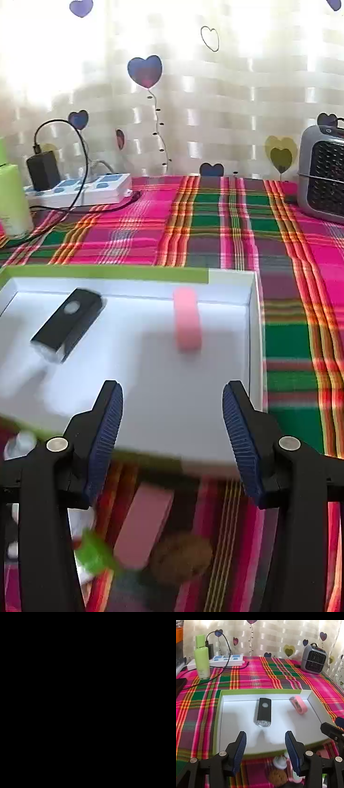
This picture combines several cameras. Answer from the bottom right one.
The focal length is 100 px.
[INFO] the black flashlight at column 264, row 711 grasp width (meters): 0.027
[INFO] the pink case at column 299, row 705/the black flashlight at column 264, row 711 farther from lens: pink case
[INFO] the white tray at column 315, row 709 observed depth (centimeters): 25.8
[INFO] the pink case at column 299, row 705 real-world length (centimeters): 4.9
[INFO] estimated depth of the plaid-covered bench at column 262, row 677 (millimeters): 338
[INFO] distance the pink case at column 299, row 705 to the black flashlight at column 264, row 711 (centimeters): 9.7
